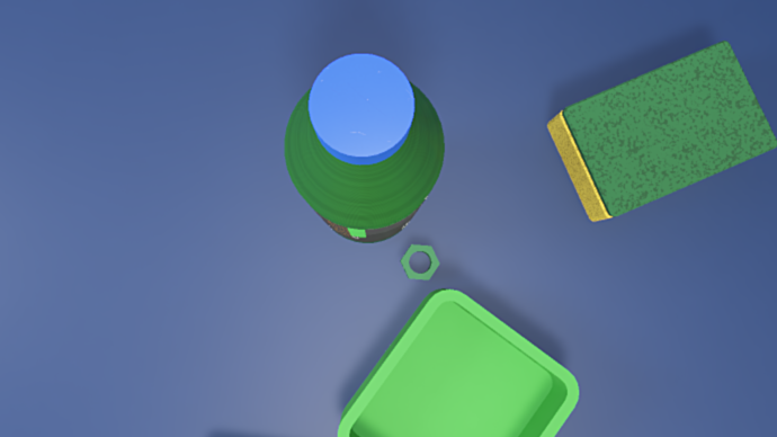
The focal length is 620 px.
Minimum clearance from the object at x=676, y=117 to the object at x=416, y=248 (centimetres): 9.2 cm
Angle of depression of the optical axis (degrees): 85 degrees
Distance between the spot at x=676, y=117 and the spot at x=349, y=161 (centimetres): 22.8 cm
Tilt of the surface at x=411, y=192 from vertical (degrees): 25 degrees
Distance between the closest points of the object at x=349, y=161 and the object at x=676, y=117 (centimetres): 8.2 cm
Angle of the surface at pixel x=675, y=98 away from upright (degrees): 90 degrees
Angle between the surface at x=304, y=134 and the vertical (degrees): 25 degrees
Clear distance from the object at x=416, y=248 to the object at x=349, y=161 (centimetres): 1.0 cm
